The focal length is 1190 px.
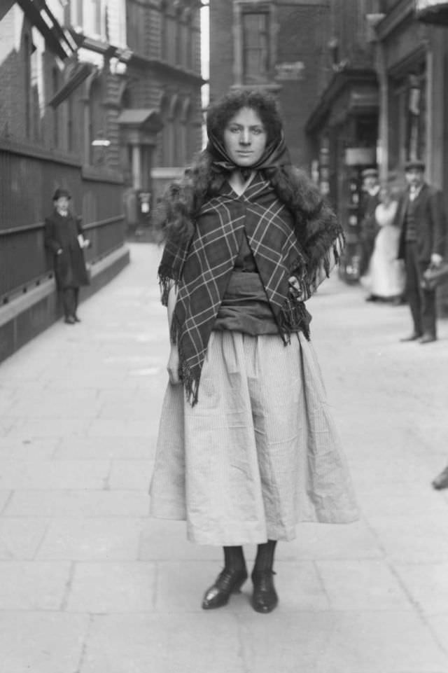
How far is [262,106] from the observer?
4145 millimetres

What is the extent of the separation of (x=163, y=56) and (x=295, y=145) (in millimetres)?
14786

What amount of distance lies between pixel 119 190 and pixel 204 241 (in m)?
22.2

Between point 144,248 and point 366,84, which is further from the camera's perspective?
point 144,248

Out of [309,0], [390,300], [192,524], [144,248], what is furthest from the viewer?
[144,248]

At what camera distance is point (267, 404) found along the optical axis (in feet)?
13.7

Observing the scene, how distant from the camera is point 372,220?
16469 millimetres

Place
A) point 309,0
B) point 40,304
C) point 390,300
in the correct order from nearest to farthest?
1. point 309,0
2. point 40,304
3. point 390,300

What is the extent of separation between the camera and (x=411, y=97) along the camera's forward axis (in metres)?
17.6

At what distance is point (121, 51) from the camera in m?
33.0

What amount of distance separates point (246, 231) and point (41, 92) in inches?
602

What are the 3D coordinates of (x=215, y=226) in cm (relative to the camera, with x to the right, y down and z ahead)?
(-3, -38, 413)

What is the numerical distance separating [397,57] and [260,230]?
48.9ft

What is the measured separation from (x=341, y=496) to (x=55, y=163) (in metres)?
12.0

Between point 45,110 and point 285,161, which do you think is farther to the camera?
point 45,110

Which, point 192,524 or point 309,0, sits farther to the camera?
point 309,0

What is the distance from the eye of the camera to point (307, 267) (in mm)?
4305

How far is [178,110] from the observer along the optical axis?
54.1 metres

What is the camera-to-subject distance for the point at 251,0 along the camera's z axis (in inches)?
845

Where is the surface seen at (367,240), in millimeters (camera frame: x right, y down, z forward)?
(2032, -1355, 16844)

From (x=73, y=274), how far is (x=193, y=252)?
10271 millimetres

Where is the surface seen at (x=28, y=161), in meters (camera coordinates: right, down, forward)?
(-2.19, -1.96, 13.34)

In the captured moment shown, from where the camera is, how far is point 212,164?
13.7 ft
